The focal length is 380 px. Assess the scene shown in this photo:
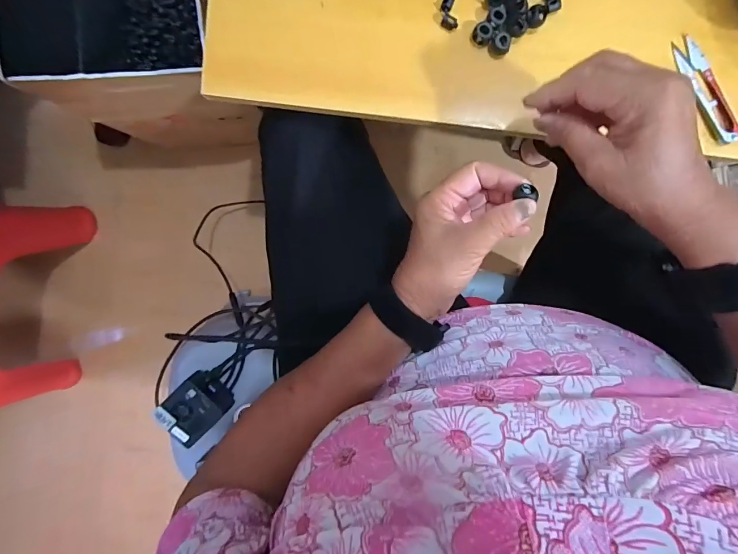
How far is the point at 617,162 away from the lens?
0.23 m

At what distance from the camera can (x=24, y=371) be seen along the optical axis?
87.7 cm

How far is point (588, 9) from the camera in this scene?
31.8 cm

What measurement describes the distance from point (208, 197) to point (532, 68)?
2.649ft

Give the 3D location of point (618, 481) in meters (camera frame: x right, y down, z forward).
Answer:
(0.117, 0.095, 0.173)

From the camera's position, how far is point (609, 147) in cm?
23.4

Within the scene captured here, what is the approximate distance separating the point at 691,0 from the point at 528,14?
0.15m

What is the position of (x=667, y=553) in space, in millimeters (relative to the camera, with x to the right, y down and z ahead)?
(121, 111, 149)

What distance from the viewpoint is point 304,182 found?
1.308 feet

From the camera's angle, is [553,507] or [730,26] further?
[730,26]

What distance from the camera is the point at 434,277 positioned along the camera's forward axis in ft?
0.89

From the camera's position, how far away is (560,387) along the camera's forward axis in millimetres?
231

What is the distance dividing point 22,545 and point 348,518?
1.45 m

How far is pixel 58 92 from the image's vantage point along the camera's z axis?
1.917 ft

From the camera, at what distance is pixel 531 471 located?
0.19 m

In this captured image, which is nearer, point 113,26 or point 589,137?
point 589,137

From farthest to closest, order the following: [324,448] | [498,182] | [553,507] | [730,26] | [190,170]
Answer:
[190,170] → [730,26] → [498,182] → [324,448] → [553,507]

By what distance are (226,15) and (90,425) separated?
1.02 meters

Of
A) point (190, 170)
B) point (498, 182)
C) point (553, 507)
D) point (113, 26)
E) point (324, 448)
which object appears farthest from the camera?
point (190, 170)

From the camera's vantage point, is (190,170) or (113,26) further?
(190,170)

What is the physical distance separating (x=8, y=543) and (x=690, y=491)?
1595 millimetres

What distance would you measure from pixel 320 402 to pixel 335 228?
0.20 metres

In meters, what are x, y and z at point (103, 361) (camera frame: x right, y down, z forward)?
(-0.584, 0.185, 0.892)
